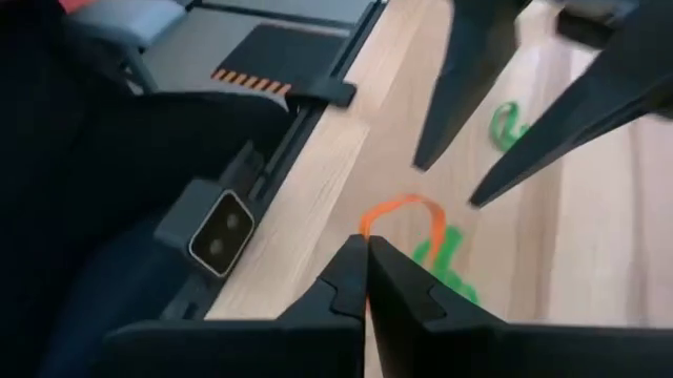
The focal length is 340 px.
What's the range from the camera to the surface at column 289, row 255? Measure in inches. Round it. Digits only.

9

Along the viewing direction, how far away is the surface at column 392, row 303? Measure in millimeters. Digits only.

76

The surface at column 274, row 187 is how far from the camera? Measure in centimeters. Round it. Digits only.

25

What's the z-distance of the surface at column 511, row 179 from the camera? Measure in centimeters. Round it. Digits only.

12

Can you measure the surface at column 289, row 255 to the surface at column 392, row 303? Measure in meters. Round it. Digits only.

0.15

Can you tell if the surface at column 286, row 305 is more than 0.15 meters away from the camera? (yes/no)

Yes.

